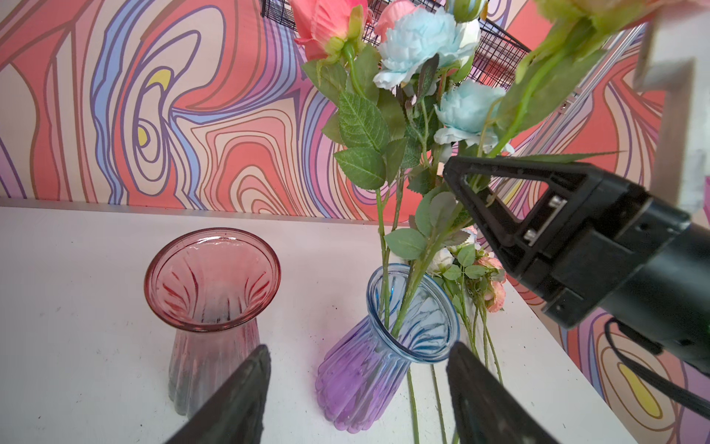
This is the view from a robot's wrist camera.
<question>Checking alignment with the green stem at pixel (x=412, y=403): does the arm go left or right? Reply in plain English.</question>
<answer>In the photo, the green stem at pixel (x=412, y=403) is found to the right of the gripper.</answer>
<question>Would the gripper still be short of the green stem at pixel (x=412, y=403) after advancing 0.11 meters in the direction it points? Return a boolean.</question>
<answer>true</answer>
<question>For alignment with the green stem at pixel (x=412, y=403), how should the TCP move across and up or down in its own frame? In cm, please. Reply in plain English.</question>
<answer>The in-plane displacement from the gripper axis to the green stem at pixel (x=412, y=403) amounts to 9.1 centimeters right and 33.5 centimeters down.</answer>
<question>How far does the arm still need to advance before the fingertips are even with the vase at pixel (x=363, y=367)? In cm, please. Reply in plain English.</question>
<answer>Counting only the direction the gripper points, the vase at pixel (x=363, y=367) is ahead of the jaw tips by 11.8 centimeters.</answer>
